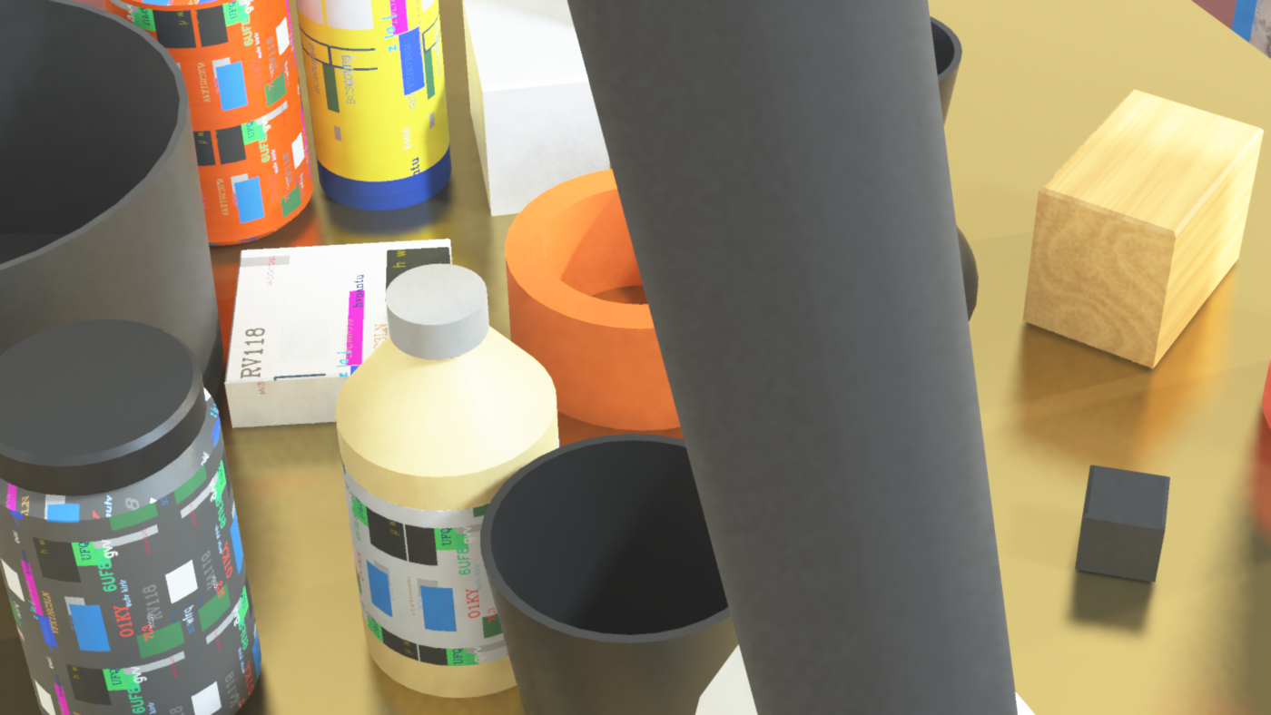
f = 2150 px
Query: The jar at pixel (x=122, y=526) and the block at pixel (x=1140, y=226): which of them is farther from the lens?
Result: block
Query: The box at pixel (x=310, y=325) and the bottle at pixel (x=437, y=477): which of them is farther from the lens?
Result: box
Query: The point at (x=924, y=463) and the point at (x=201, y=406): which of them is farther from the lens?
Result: point at (x=201, y=406)
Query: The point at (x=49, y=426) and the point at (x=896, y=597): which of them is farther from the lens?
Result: point at (x=49, y=426)
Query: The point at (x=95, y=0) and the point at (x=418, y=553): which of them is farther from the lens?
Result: point at (x=95, y=0)
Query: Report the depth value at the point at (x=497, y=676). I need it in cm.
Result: 69.4
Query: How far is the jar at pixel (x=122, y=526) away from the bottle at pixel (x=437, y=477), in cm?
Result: 9.2
